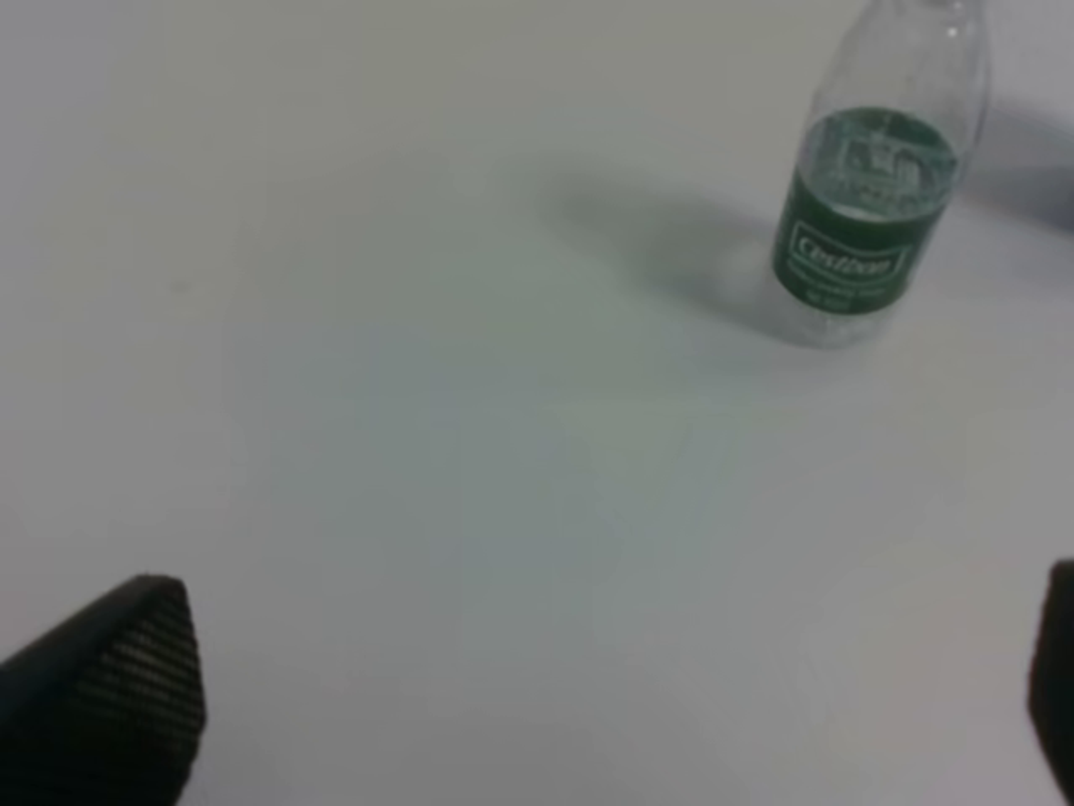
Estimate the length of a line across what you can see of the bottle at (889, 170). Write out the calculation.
True size: about 5.3 cm
Edge pixels: (802, 146), (953, 188)
Apparent size = sqrt((953 - 802)^2 + (188 - 146)^2) = 157 px
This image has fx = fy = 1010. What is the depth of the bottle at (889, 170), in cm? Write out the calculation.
Depth = focal length * true size / apparent size = 1010 * 5.3 / 157 = 34.1 cm
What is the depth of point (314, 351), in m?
0.420
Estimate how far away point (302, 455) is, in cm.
38.9
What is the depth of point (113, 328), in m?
0.425
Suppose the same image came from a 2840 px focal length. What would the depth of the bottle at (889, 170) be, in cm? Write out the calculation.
Depth = focal length * true size / apparent size = 2840 * 5.3 / 157 = 95.9 cm
